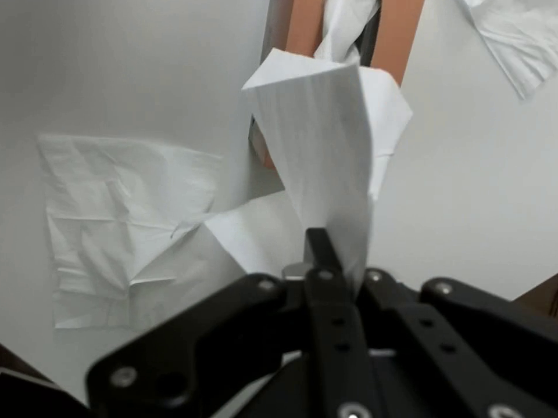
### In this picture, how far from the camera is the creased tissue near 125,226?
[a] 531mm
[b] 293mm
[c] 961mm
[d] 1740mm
a

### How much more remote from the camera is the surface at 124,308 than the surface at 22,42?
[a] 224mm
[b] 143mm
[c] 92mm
b

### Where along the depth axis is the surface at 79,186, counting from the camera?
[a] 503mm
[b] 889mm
a

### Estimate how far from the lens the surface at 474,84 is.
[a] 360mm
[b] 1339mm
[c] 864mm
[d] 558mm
d

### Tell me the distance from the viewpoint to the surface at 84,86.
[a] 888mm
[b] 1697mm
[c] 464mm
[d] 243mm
c

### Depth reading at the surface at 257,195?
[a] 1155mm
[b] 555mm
b

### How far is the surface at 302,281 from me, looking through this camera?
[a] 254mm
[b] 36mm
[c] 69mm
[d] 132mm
d

